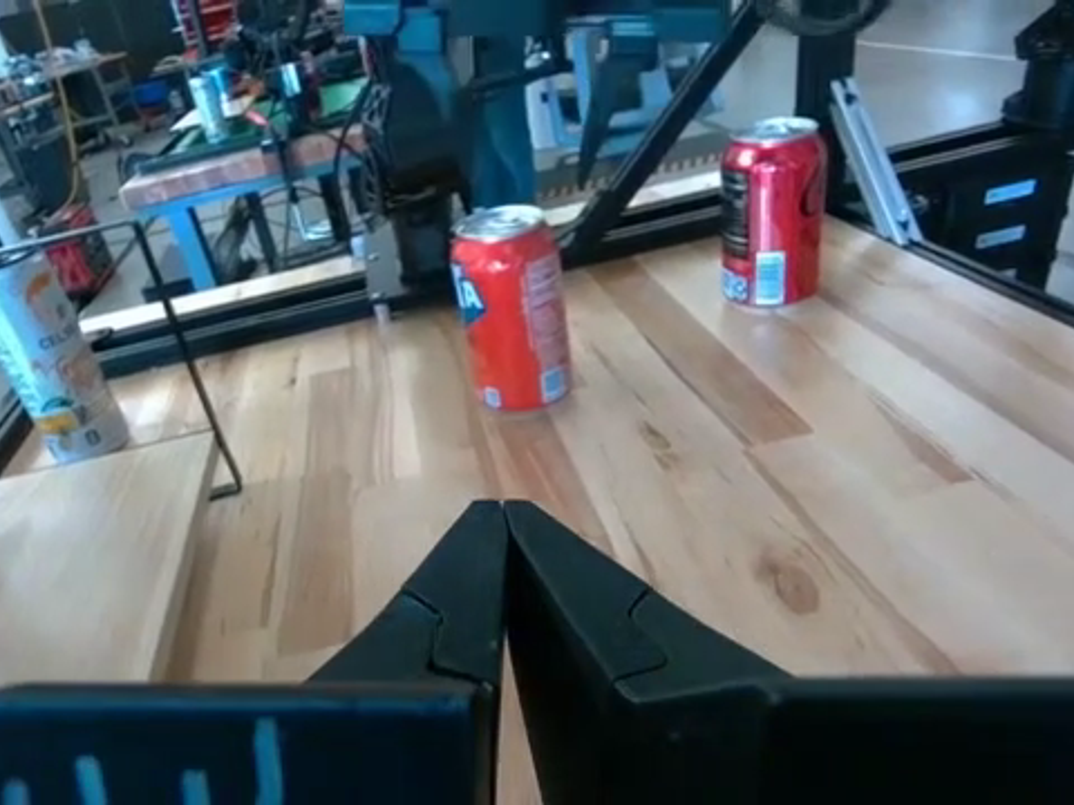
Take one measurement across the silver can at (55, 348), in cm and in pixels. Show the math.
True size ≈ 5.6 cm
Opposite edges: (7, 374), (82, 334)
Size in pixels = √((82 − 7)² + (374 − 334)²) = 85 px
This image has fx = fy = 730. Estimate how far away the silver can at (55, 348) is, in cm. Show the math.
Depth = focal length × true size ÷ size in pixels = 730 × 5.6 ÷ 85 = 48.1 cm
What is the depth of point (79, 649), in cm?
30.8
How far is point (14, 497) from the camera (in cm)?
42.8
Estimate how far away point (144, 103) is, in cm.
460.5
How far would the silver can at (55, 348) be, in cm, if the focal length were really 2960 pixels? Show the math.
Depth = focal length × true size ÷ size in pixels = 2960 × 5.6 ÷ 85 = 195.0 cm
